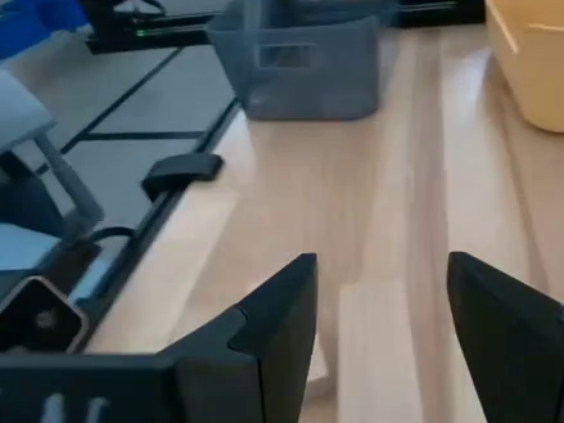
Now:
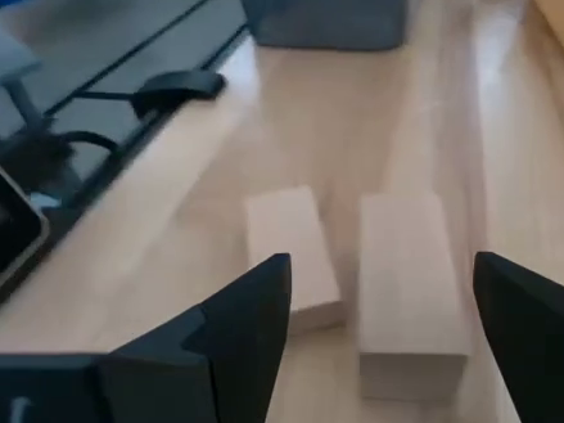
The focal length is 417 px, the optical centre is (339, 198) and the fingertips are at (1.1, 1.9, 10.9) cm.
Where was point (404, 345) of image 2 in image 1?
[373, 418]
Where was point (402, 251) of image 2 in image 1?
[373, 335]
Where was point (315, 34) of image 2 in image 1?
[299, 108]
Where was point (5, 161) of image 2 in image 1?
[50, 271]
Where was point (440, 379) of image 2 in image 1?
out of view
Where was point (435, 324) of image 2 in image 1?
[397, 398]
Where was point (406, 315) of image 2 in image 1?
[375, 389]
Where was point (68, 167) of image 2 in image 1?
[96, 262]
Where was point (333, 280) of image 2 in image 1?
[322, 359]
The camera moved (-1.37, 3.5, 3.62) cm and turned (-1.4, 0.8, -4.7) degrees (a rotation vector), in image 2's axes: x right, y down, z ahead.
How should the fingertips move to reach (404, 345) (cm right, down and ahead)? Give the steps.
In image 1: (373, 418)
Lens distortion: small
With the camera's turn undone = (373, 418) rotated by (1.4, -0.8, 4.7) degrees = (349, 407)
Shift in y = 407 - 345 = 62 px
Pixels from centre = 407 - 198 = 209 px
Depth = (focal length * move down - pixels from centre * move ahead) / shift = (417 * 3.5 - 209 * 3.62) / 62 = (1459.5 - 756.58) / 62 = 702.92 / 62 = 11.3 cm
Right of the camera = (x - centre x) * depth / focal length = (404 - 339) * 11.3 / 417 = 1.8 cm
Down from the camera = (y - centre y) * depth / focal length = (345 - 198) * 11.3 / 417 = 4.0 cm
From the fingertips = (right, down, depth) - fingertips = (1.8, 4.0, 11.3) - (1.1, 1.9, 10.9) = (0.7, 2.1, 0.4) cm
Between the fingers? no
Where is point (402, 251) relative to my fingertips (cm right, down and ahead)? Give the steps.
In image 1: (373, 335)
Lens distortion: small
With the camera's turn undone = (373, 335) rotated by (1.4, -0.8, 4.7) degrees = (356, 326)
Shift in y = 326 - 251 = 75 px
Pixels from centre = 326 - 198 = 128 px
Depth = (focal length * move down - pixels from centre * move ahead) / shift = (417 * 3.5 - 128 * 3.62) / 75 = (1459.5 - 463.36) / 75 = 996.14 / 75 = 13.3 cm
Right of the camera = (x - centre x) * depth / focal length = (402 - 339) * 13.3 / 417 = 2.0 cm
Down from the camera = (y - centre y) * depth / focal length = (251 - 198) * 13.3 / 417 = 1.7 cm
From the fingertips = (right, down, depth) - fingertips = (2.0, 1.7, 13.3) - (1.1, 1.9, 10.9) = (0.9, -0.2, 2.4) cm
Between the fingers? no
